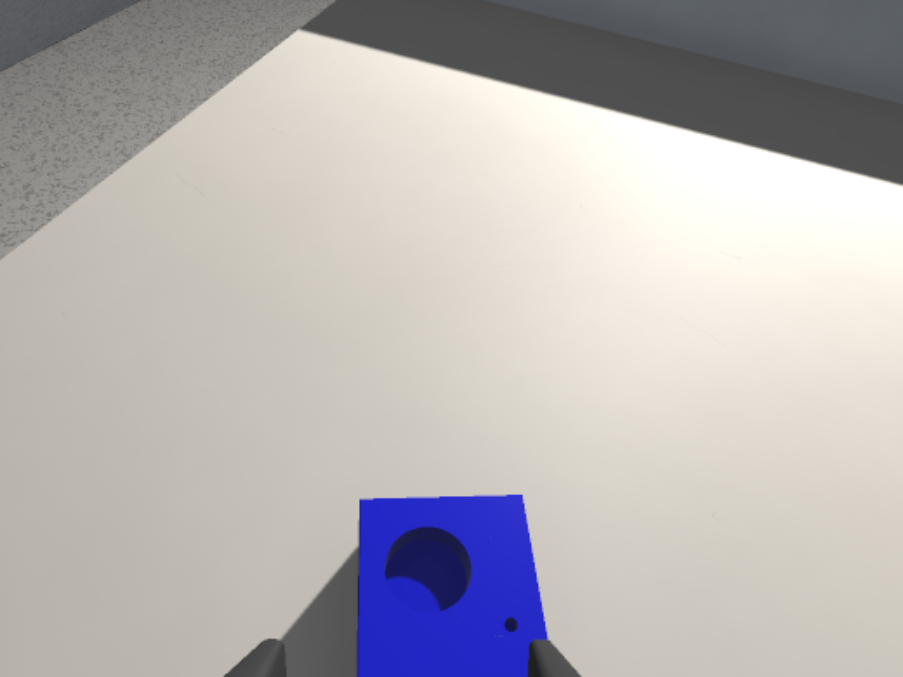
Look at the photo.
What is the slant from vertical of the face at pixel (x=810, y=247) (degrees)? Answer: around 90 degrees
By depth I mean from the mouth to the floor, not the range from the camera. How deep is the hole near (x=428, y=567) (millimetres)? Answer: around 12 millimetres
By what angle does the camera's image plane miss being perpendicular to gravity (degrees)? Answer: around 43 degrees
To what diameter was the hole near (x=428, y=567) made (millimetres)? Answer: around 31 millimetres
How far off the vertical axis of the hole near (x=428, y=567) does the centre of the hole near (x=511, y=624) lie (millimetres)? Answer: around 34 millimetres
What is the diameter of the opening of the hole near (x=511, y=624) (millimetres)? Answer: around 5 millimetres
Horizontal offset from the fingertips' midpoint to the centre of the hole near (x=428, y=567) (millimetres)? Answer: around 36 millimetres
